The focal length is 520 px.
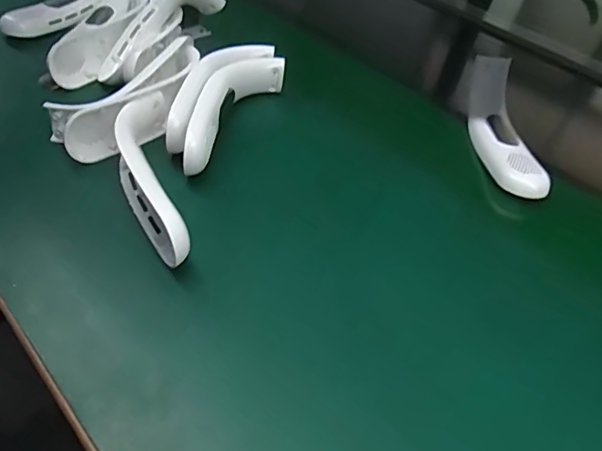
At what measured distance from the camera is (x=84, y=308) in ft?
1.24

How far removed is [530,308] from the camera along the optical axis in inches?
21.93

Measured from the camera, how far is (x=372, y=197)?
55.4 cm

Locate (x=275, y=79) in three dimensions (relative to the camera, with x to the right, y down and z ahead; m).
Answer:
(-0.030, -0.168, 0.591)

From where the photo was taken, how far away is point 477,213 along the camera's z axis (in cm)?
56.8

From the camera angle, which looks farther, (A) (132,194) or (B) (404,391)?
(B) (404,391)

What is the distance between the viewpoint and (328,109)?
2.065 feet

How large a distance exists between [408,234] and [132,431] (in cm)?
34.9

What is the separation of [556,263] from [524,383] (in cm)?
12.7

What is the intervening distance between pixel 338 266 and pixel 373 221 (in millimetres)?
60

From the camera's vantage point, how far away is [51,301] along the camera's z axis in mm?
377

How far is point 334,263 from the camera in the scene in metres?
0.53

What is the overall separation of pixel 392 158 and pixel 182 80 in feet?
0.81

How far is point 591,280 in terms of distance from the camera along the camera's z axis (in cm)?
54.9

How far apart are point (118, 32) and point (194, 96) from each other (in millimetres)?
189

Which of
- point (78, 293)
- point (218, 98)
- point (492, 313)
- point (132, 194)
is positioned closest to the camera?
point (78, 293)

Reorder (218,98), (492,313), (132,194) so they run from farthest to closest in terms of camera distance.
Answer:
(492,313) > (218,98) > (132,194)

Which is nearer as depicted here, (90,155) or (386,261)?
(90,155)

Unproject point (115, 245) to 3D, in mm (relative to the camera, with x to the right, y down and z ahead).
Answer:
(-156, 17, 421)

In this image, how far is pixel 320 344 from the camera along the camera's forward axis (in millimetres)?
530

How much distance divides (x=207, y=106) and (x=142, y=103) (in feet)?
0.21

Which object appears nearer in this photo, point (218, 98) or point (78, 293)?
point (78, 293)

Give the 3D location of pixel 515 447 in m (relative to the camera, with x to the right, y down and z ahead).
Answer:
(0.211, 0.220, 0.536)
